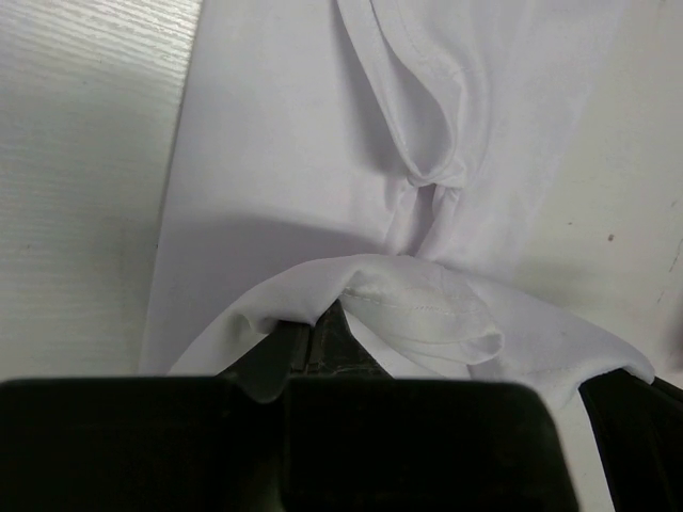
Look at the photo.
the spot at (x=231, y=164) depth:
18.5 cm
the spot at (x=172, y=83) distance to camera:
16.4 cm
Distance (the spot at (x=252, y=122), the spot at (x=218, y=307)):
9.1 cm
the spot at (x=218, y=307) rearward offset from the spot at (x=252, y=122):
2.7 cm
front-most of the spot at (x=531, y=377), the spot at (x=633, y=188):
the spot at (x=531, y=377)
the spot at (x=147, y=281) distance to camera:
19.0 cm
